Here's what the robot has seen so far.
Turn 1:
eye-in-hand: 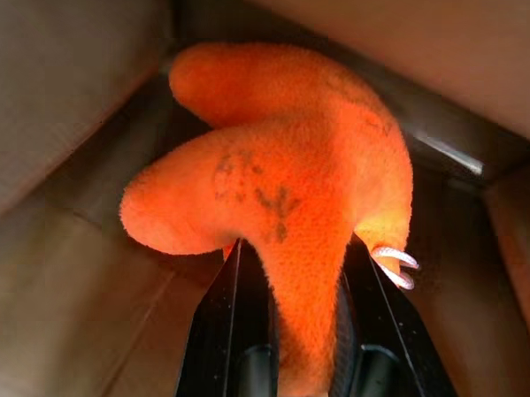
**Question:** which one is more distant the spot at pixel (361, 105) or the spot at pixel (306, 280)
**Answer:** spot at pixel (361, 105)

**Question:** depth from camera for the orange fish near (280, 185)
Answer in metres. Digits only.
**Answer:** 0.072

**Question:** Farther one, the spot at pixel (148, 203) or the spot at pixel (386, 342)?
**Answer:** spot at pixel (148, 203)

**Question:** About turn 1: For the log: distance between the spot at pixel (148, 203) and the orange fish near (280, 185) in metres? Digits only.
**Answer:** 0.042

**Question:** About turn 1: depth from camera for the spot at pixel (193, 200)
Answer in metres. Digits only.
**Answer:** 0.084

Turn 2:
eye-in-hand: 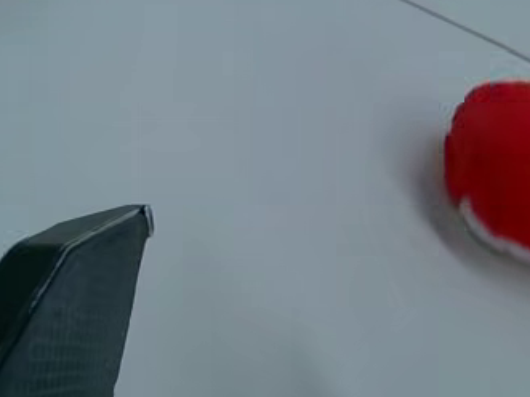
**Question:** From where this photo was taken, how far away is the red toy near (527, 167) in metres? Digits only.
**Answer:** 0.178

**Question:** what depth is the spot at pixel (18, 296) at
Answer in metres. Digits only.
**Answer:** 0.067

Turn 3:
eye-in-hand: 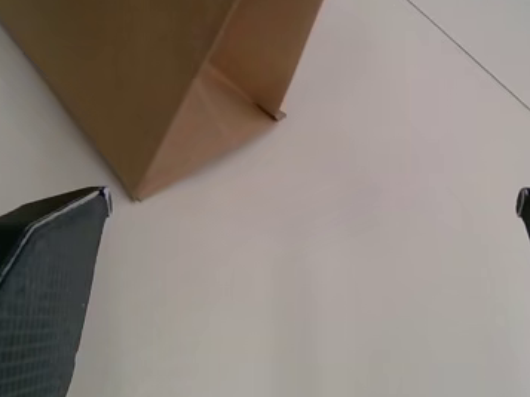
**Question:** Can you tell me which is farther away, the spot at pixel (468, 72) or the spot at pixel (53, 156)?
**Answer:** spot at pixel (468, 72)

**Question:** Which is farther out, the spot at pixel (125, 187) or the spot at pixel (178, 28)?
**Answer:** spot at pixel (125, 187)

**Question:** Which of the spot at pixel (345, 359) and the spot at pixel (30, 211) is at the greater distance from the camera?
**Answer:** spot at pixel (345, 359)

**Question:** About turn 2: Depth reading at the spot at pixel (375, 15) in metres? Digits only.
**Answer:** 0.278

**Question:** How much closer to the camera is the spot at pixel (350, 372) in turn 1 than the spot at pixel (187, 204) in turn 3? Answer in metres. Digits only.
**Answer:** 0.183

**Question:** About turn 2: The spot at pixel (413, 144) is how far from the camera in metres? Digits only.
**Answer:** 0.222

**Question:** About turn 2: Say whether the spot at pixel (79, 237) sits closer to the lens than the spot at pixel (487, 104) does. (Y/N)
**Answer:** Y

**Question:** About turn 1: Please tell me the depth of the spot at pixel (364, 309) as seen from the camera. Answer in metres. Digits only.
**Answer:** 0.065

